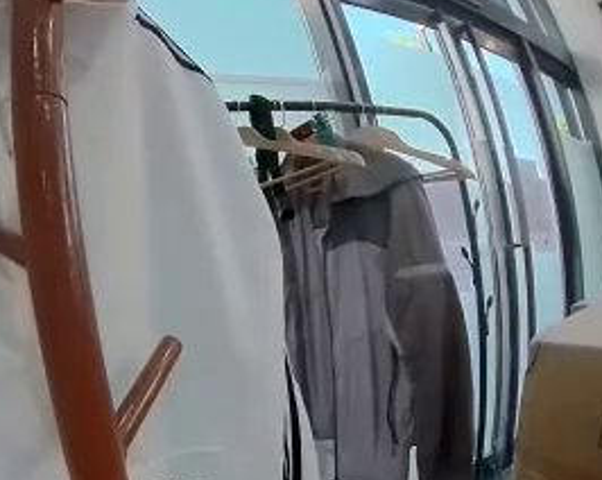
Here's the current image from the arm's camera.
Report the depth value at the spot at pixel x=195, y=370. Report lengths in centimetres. ~24.9 cm
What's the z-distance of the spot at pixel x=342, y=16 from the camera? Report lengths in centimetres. ~148.8 cm
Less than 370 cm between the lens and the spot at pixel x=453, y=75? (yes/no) Yes
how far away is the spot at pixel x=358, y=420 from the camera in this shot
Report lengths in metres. ~0.744 m
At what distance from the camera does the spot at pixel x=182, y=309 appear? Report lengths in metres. ~0.251 m
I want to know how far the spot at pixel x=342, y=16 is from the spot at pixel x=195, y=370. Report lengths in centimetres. ~167.0 cm
